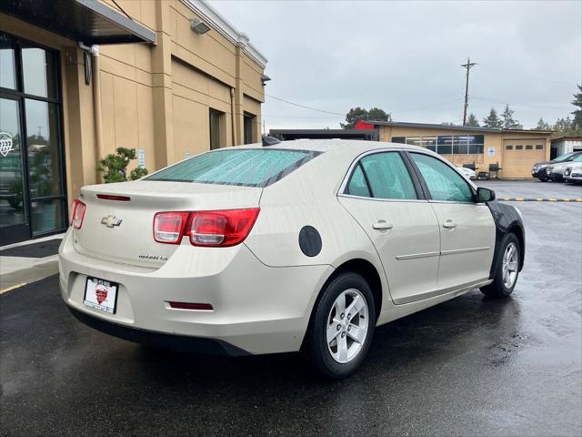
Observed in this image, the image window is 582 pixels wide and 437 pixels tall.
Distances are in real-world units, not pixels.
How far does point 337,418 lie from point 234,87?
17.8 metres

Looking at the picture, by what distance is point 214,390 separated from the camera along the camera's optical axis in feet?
11.1

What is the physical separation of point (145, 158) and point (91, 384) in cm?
966

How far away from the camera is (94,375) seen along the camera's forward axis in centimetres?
358

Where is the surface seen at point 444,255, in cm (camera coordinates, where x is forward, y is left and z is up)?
(438, -125, -30)

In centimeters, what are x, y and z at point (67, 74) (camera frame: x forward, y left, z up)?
(974, 405, 262)

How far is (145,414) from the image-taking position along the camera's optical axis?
3.04m

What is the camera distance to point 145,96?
1250cm

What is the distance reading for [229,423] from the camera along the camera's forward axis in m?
2.96

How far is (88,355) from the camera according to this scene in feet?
12.9

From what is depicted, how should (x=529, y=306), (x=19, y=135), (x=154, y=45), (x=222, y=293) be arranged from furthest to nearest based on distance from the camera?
(x=154, y=45) → (x=19, y=135) → (x=529, y=306) → (x=222, y=293)

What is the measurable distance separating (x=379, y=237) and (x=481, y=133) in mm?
38490

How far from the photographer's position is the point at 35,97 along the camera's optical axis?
356 inches

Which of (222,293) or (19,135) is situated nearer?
(222,293)

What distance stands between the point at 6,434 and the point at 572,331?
14.1 feet

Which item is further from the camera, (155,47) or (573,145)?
(573,145)

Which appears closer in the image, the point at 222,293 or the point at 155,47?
the point at 222,293

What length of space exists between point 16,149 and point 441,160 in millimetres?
6964

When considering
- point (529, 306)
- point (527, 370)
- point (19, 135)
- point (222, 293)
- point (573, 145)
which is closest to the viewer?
point (222, 293)

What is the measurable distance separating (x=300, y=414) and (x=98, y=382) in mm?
1361

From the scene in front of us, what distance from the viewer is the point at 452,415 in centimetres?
307

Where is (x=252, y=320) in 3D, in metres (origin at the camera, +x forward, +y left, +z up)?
(2.96, 0.21, -0.56)

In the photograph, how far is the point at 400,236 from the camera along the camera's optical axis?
3.88 meters
